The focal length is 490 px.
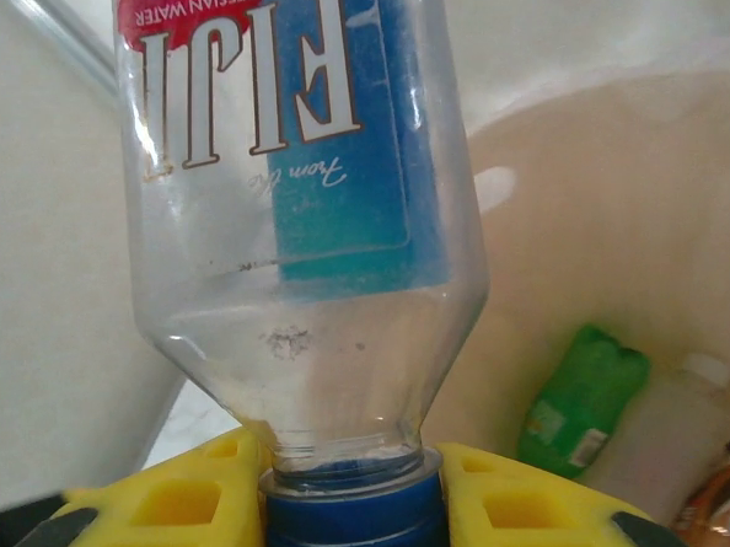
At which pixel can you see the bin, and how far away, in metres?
[601,198], 0.289 metres

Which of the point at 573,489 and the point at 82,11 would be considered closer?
the point at 573,489

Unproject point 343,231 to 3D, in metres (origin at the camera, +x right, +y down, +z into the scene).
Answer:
(-0.003, -0.006, 0.066)

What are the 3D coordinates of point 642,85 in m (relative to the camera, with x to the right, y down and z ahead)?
(0.130, -0.088, 0.227)

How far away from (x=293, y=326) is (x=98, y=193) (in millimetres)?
732

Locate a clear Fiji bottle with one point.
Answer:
[307,223]

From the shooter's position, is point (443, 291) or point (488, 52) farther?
point (488, 52)

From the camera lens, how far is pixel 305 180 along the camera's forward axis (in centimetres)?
6.6

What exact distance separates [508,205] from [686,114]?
0.099 metres

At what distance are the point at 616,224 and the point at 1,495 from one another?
2.410 feet

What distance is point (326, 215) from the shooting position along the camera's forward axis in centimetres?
6.6

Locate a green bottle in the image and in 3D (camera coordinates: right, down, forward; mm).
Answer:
[583,401], at (167, 98, 370)

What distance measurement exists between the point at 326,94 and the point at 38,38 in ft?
2.442

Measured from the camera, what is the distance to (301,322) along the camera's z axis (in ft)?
0.218

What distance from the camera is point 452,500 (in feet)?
0.223

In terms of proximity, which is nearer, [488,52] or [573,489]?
[573,489]

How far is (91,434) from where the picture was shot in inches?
26.53

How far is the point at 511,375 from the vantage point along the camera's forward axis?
39.2 centimetres

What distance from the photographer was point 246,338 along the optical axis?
0.067 metres

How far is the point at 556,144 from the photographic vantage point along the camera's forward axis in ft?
0.866
